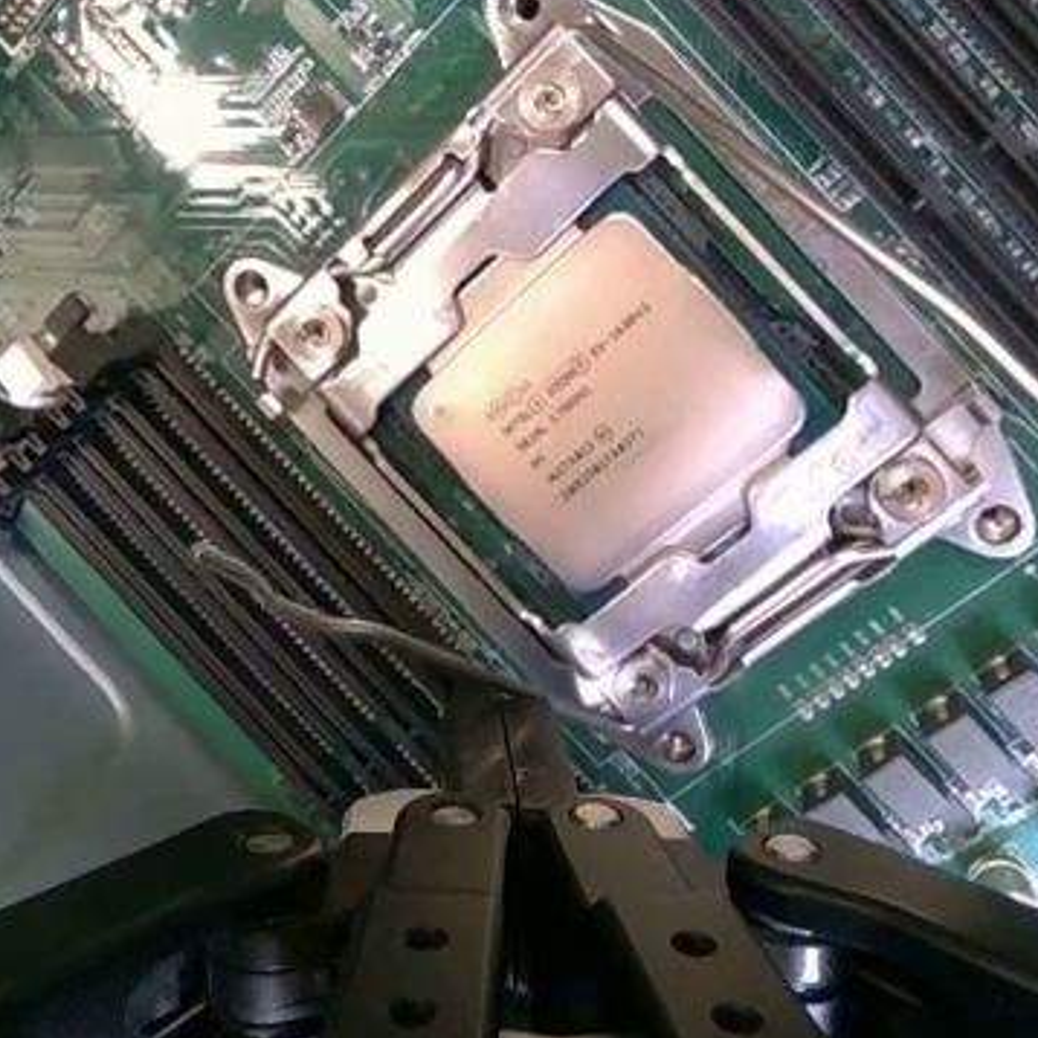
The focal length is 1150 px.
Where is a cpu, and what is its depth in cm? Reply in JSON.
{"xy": [610, 395], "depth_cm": 15.7}
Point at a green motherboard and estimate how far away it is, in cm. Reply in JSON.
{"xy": [207, 44], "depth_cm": 16.7}
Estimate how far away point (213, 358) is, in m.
0.18
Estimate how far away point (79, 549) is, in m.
0.19
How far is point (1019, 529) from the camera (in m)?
0.15
